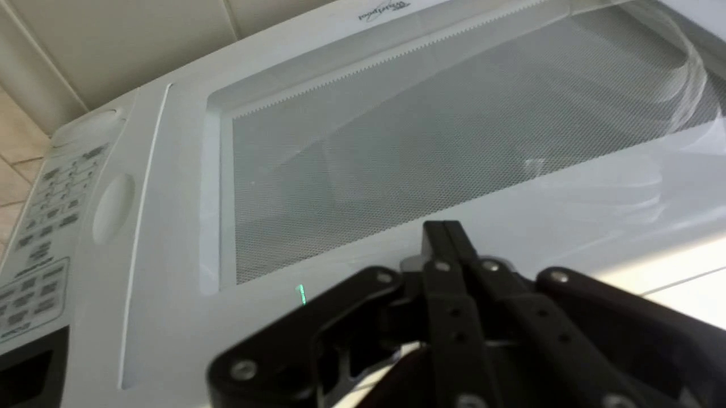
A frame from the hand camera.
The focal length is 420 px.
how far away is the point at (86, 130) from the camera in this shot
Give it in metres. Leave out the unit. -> 0.359
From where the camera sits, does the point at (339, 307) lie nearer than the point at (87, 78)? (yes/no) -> yes
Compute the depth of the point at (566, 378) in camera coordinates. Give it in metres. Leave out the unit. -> 0.076
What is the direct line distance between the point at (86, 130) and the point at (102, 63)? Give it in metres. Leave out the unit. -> 0.060
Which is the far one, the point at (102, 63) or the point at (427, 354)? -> point at (102, 63)
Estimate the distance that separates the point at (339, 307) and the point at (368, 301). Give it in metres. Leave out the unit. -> 0.008
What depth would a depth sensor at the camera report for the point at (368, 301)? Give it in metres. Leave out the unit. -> 0.110
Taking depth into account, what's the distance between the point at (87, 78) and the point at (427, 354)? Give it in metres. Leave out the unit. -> 0.410
